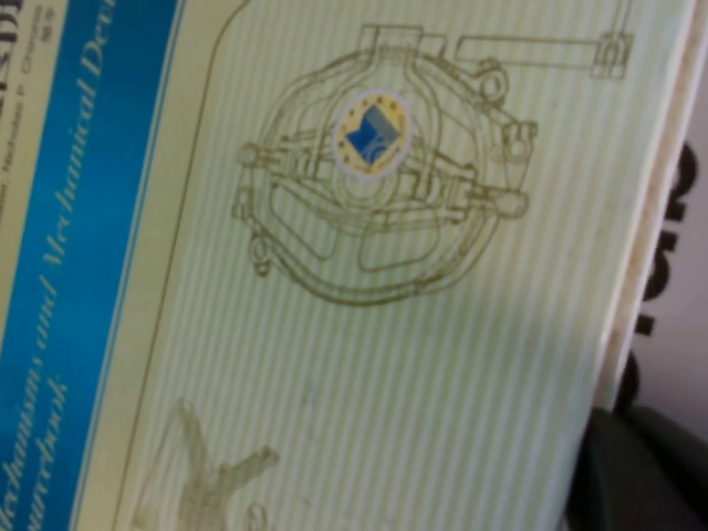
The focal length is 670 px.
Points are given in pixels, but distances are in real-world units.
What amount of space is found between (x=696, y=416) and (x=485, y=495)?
41 millimetres

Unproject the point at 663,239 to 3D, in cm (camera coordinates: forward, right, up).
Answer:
(12.5, 5.8, 0.8)

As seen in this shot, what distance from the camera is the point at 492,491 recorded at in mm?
116

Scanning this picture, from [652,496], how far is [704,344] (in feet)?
0.153

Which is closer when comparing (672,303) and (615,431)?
(615,431)

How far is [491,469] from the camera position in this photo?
0.116 meters

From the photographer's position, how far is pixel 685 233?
0.406 feet

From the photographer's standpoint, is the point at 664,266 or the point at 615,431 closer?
the point at 615,431

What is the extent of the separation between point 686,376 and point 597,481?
0.125ft

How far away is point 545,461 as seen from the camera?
112 millimetres

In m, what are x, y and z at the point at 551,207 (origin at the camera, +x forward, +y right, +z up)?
(0.114, 0.034, 0.012)

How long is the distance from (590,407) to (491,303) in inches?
0.92

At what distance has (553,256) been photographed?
11.4 cm

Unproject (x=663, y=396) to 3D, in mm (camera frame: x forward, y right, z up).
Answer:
(124, 57, -21)

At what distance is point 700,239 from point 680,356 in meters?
0.022

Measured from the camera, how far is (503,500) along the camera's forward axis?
11.5cm

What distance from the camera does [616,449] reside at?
9.8cm

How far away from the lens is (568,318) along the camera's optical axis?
11.2 cm

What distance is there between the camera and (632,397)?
127 millimetres
